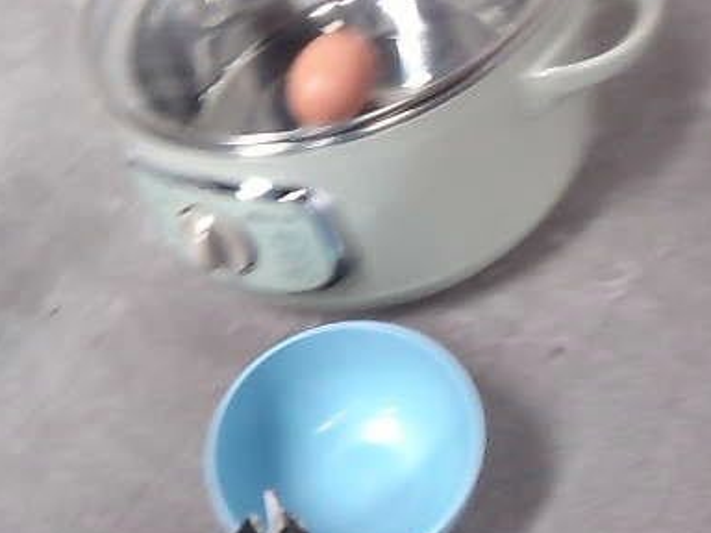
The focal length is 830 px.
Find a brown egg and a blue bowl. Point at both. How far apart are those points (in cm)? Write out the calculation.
Brown egg: at (334, 73), depth ~ 43.8 cm
Blue bowl: at (354, 417), depth ~ 40.8 cm
Gap in the image plane ~ 17.9 cm
Depth gap = 43.8 - 40.8 = 3.0 cm
Distance = sqrt(gap in the image plane**2 + depth gap**2) = sqrt(17.9**2 + 3.0**2) = 18.1 cm
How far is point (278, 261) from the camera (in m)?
0.397
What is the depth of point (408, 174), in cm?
35.6
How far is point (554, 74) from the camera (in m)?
0.343
